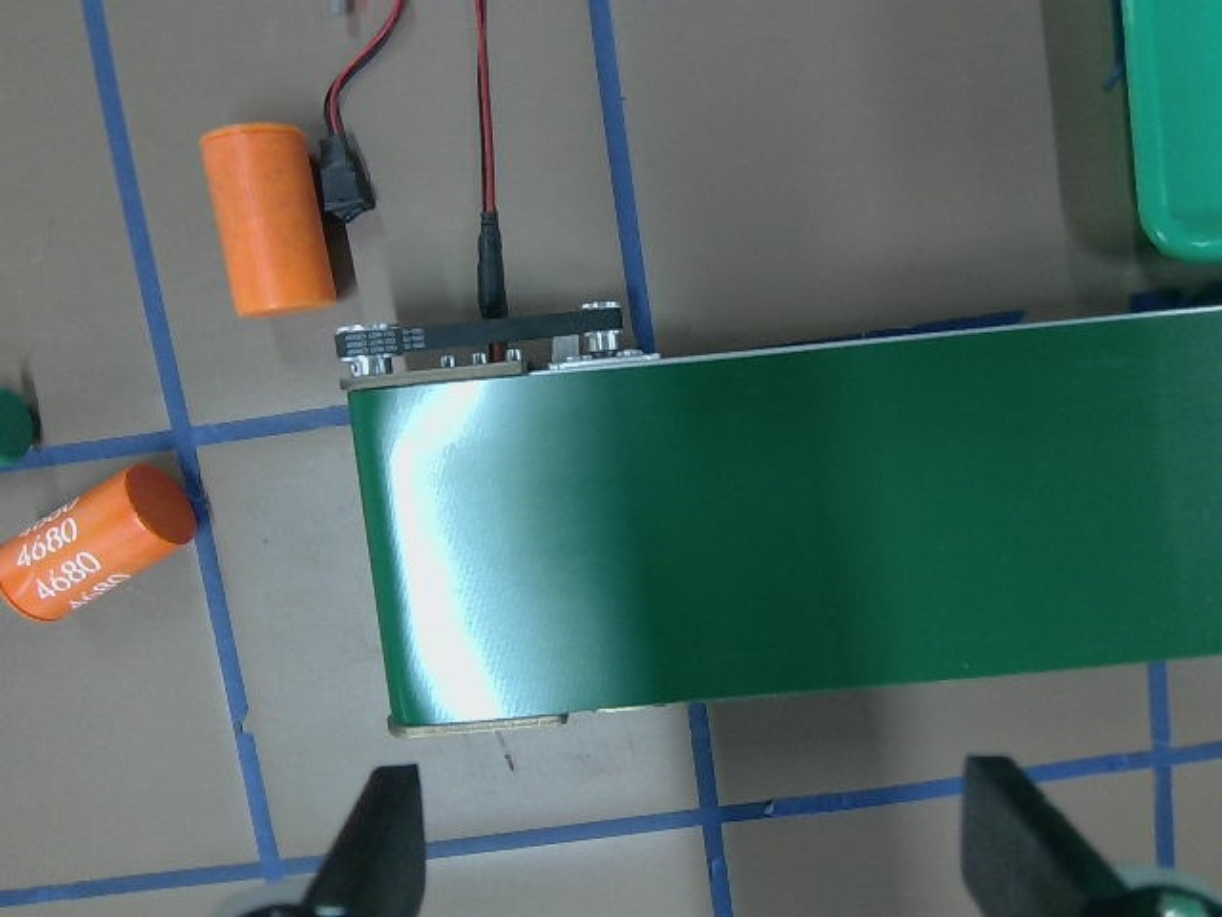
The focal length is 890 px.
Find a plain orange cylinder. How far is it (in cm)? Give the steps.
Position in the image: (256, 163)
Edge pixels: (249, 124), (286, 311)
Span in pixels = √((286 - 249)² + (311 - 124)²) = 191 px
Actual span ≈ 8.2 cm
Distance from the camera = focal length × actual span / span in pixels = 890 × 8.2 / 191 = 38.2 cm
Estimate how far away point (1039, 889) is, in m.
0.12
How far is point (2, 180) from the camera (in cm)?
43.2
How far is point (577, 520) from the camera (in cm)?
37.7
